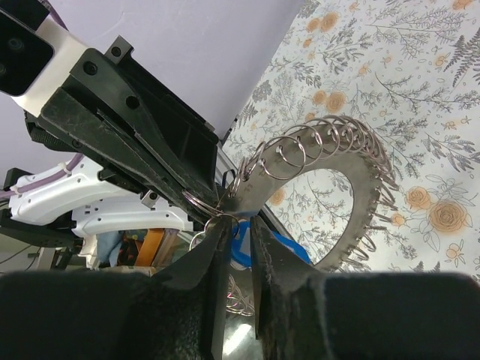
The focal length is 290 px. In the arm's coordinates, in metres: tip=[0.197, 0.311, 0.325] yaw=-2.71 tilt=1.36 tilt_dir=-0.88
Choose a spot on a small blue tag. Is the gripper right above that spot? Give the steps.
Small blue tag: at (241, 244)
Where the gripper would land: (451, 261)
Error right in the image ~ -0.005 m
Error up in the image ~ -0.011 m, ignoring height (the point only appears above the landing spot because of the viewpoint)
Image right, in the arm's axes = (cos(yaw), sin(yaw)) = (cos(-2.71), sin(-2.71)) = (-0.908, -0.418)
Image up, in the arm's axes = (-sin(yaw), cos(yaw)) = (0.418, -0.908)
Move = error right * image right + error up * image up = -0.005 * (-0.908, -0.418) + (-0.011) * (0.418, -0.908) = (0.000, 0.012) m
New position = tip + move = (0.197, 0.311) + (0.000, 0.012) = (0.197, 0.323) m
Length of the move = sqrt(0.000**2 + 0.012**2) = 0.012 m
Lined up (within 0.02 m)? 0.012 < 0.02, so yes
